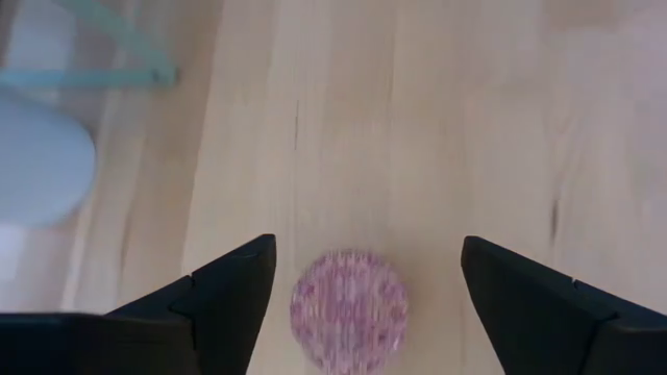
Please verify whether the lens is less than 53 cm from the point at (217, 188). (yes/no) yes
Let me know the depth of the point at (316, 185). Tell me briefly. Approximately 23.2 cm.
From the camera, how far is the point at (25, 270)? Tell me briefly. 25.9 cm, roughly.
What is the distance between the camera and the point at (612, 26)? Tell me briefly. Looks like 21.8 cm.
